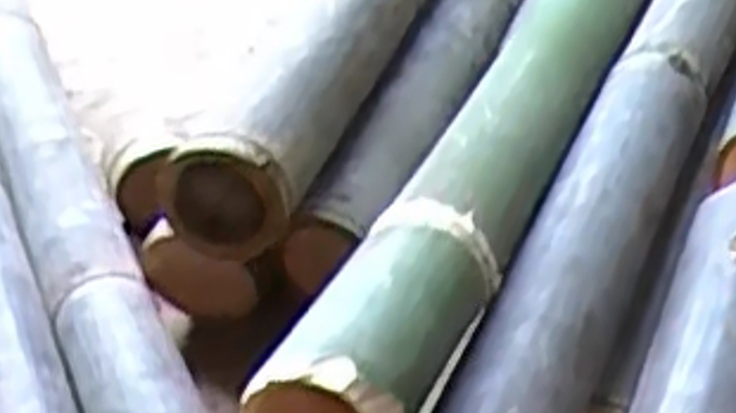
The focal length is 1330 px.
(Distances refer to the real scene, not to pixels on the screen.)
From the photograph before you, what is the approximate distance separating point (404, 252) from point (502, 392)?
7.8 cm

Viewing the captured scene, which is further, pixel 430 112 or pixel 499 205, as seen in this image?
pixel 430 112

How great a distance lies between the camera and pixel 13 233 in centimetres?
84.1

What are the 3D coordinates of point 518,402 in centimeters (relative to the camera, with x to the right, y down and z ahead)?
(6.8, 8.9, 59.9)

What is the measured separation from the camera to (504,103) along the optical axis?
2.476ft

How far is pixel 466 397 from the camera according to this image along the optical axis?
0.60m

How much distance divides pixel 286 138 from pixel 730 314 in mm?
284

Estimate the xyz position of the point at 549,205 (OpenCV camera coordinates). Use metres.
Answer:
(0.097, -0.001, 0.704)

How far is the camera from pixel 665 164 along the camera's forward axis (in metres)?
0.76

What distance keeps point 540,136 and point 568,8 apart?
0.594 ft

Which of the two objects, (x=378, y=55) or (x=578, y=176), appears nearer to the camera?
(x=578, y=176)

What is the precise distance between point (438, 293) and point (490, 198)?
103 mm

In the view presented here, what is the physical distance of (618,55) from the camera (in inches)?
33.65

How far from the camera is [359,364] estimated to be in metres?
0.56

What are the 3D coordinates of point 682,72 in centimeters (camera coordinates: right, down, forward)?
(19.3, -8.2, 80.7)

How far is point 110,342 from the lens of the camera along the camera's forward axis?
2.497 ft

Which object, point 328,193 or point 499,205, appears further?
point 328,193

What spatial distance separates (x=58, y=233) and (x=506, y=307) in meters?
0.35

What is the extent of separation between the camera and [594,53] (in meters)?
0.85

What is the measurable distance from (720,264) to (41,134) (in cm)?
50.1

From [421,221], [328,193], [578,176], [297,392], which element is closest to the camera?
[297,392]

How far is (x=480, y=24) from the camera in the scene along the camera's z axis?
1.01 meters

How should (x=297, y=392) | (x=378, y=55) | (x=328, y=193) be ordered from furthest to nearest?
(x=378, y=55)
(x=328, y=193)
(x=297, y=392)
